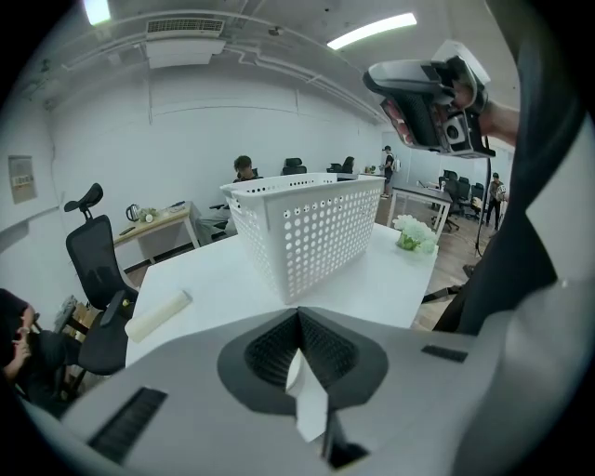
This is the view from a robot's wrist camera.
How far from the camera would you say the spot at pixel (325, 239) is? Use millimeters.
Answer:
240 mm
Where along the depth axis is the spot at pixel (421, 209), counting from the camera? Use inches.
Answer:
107.2 in
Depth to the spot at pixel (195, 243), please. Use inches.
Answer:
50.6 in
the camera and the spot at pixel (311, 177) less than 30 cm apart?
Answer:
nope
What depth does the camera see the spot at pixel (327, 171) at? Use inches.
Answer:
133.4 in
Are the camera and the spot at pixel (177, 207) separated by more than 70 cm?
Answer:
yep
